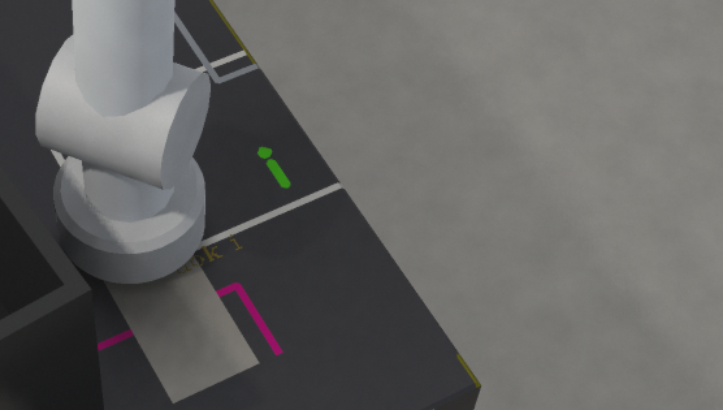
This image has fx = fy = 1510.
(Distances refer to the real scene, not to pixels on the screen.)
Prompt: how far away is the point at (226,29) from the point at (693,228)
Response: 107.7cm

Prompt: Estimate how far from the lens the point at (226,29) is.
Response: 85.4cm

Prompt: Is the point at (558,301) nearer the camera than the point at (43,254), or is it the reverse?
Response: the point at (43,254)

Prompt: how far between the point at (137,258) and the point at (61,201)
Response: 4.7cm

Prompt: How far back from the lens is the point at (693,228)?
Response: 181.4cm

Prompt: Estimate the distance from the camera to the point at (61,201).
Response: 73.5cm

Prompt: Estimate the camera's range to the point at (118,408).
Response: 71.3cm

